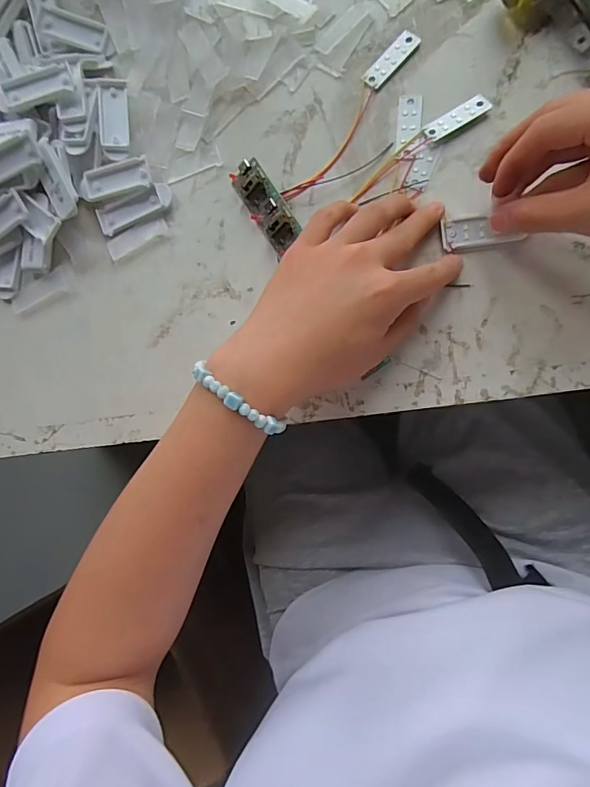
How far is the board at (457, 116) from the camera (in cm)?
31.1
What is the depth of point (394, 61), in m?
0.316
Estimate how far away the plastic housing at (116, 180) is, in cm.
33.0
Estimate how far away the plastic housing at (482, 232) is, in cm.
30.4
